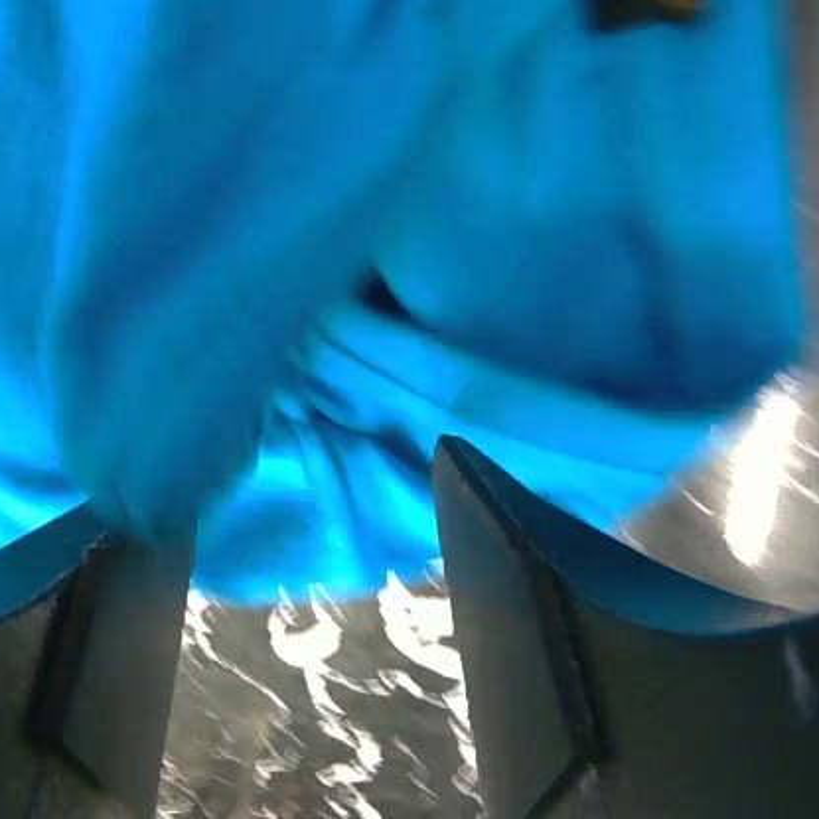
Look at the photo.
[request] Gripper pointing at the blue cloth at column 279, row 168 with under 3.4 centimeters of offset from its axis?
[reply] no
